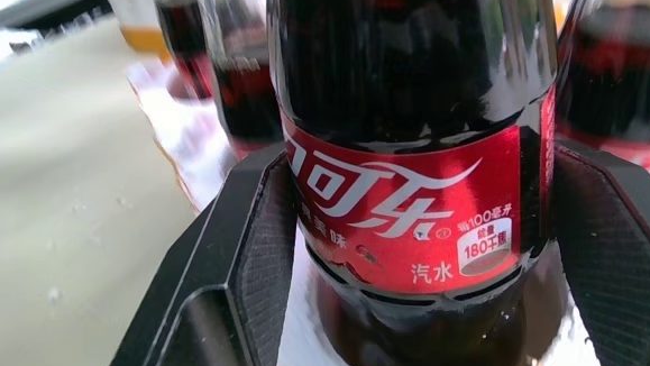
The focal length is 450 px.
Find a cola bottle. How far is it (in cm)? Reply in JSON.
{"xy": [380, 129], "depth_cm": 6.4}
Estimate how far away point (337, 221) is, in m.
0.074
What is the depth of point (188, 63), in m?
0.224
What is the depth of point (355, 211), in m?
0.071
